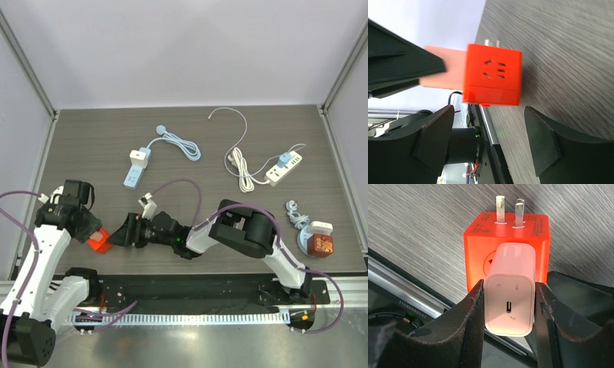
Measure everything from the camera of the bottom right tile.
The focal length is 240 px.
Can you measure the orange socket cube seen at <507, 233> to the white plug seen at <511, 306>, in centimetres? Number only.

5.8

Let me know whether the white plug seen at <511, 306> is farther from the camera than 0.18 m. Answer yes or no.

no

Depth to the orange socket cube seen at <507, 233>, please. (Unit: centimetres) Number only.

17.1

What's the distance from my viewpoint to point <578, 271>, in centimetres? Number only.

25.5

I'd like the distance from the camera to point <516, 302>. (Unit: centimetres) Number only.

13.6

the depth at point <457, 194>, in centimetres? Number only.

21.2

